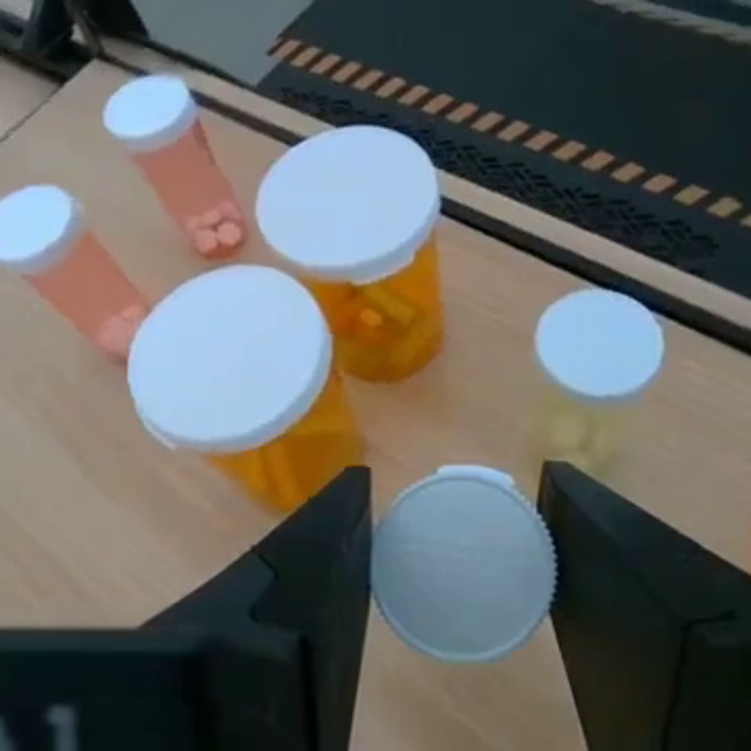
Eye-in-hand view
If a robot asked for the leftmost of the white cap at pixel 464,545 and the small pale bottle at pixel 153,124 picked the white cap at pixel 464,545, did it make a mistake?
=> Yes.
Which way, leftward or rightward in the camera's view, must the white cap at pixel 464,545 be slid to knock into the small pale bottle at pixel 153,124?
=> Leftward.
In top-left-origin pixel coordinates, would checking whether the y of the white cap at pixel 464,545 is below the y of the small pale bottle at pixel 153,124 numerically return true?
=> No.
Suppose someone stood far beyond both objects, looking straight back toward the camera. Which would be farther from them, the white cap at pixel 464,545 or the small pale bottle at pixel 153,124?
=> The white cap.
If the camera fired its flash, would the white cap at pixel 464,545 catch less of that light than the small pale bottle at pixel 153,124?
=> No.
